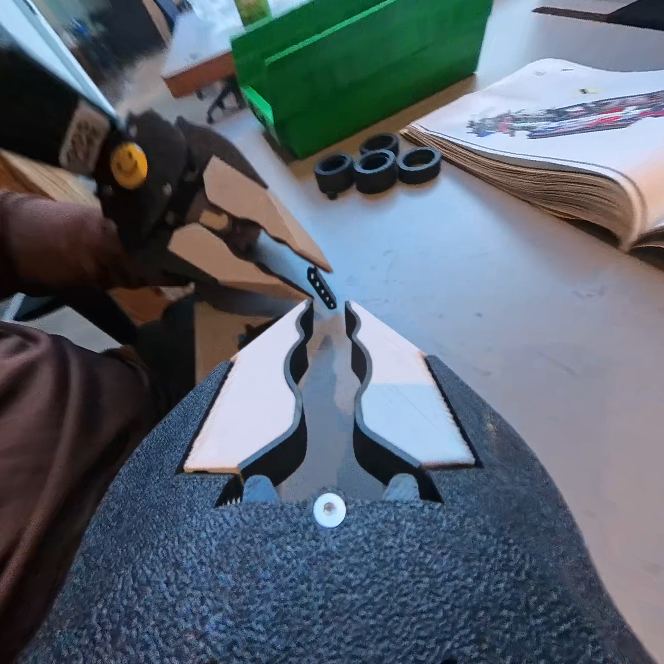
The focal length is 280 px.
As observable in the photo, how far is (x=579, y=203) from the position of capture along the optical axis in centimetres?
19.6

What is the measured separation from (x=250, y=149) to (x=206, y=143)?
311 millimetres

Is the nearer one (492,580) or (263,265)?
(492,580)

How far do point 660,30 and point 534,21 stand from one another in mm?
157

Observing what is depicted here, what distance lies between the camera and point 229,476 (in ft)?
0.201

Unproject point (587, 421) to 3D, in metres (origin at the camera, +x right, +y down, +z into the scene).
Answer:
(0.131, 0.046, 0.143)

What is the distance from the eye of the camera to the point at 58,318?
159.1 centimetres

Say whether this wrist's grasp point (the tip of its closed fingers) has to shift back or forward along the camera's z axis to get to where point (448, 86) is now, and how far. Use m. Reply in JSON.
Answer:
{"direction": "forward", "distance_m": 0.218}

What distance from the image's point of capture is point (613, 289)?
0.175 metres

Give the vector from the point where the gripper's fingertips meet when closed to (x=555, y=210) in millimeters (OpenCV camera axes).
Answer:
(173, -80, 62)

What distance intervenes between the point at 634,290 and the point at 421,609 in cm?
22.6

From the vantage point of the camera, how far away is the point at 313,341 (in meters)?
0.212

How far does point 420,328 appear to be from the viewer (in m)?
0.195

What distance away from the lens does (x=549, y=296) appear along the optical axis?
0.183 m

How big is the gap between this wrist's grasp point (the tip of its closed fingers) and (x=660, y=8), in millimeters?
581

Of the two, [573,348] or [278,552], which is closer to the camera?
[278,552]

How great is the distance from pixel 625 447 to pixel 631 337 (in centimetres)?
6.5

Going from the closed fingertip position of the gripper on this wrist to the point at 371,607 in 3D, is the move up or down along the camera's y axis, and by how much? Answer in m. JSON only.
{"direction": "down", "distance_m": 0.054}

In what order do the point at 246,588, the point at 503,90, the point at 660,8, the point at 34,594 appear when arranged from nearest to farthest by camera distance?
the point at 246,588 < the point at 34,594 < the point at 503,90 < the point at 660,8

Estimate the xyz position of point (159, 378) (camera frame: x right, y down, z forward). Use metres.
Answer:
(-0.212, 0.057, 0.343)

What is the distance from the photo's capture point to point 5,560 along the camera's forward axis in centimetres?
17.6

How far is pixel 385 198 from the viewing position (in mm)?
282

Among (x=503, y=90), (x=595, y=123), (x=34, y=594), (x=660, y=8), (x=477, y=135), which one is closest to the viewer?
(x=34, y=594)

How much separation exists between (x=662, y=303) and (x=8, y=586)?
43.4cm

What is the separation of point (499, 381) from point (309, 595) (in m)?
0.159

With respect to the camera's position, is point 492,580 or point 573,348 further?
point 573,348

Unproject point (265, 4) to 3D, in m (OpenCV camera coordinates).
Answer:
(-0.118, -0.580, 0.493)
